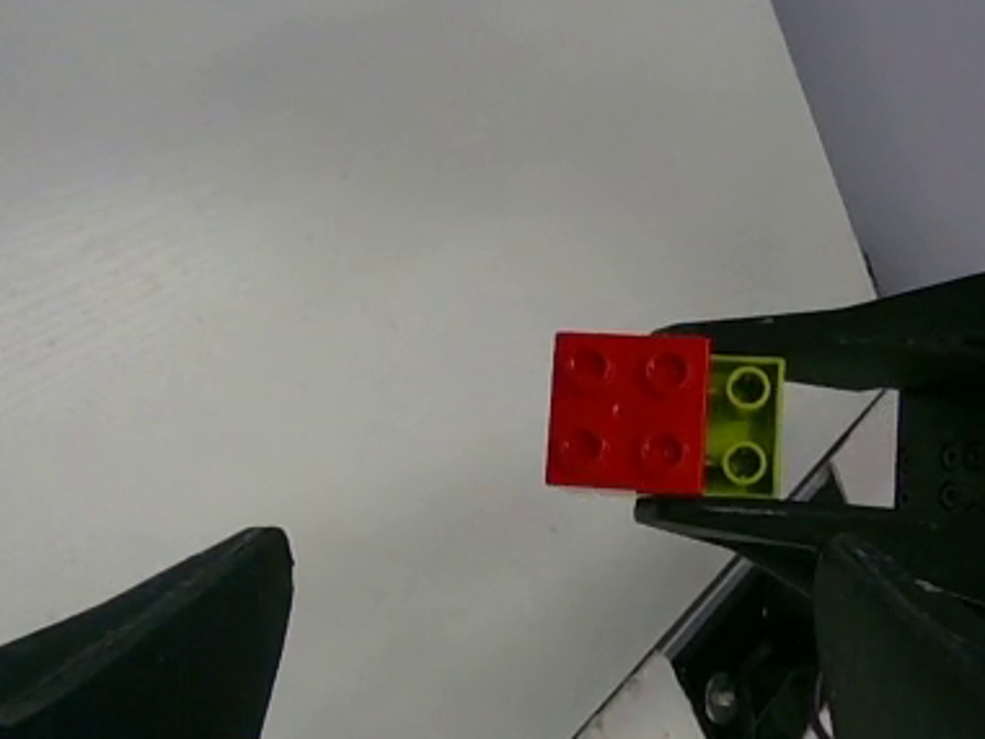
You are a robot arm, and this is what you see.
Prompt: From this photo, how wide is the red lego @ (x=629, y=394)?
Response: Around 1.2 in

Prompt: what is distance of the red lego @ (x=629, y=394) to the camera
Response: Around 7.9 in

